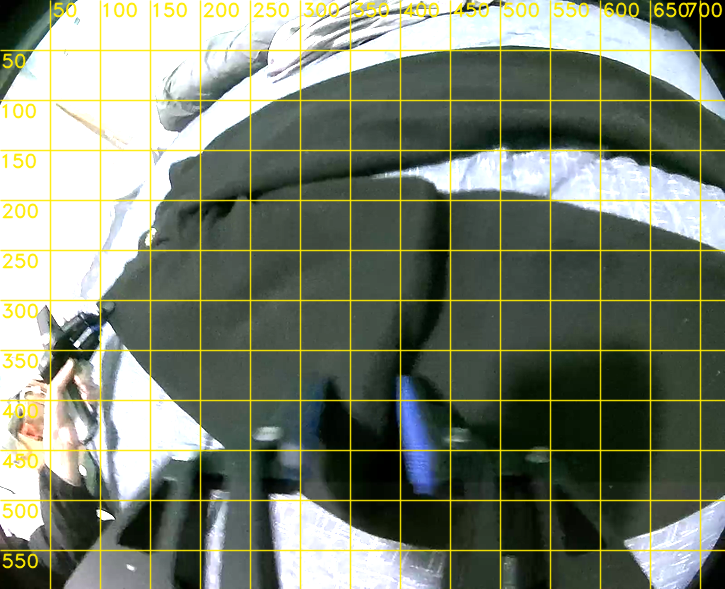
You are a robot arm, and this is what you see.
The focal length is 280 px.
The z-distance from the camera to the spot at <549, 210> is 110 mm.
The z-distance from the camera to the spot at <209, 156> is 333 mm.
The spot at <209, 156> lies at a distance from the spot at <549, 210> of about 441 mm.
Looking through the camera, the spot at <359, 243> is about 148 mm away.
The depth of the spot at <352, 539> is 111 mm.
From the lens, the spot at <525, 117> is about 118 mm away.
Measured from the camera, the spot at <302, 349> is 142 mm away.
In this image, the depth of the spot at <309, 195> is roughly 184 mm.
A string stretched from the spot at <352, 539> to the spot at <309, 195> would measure 218 mm.
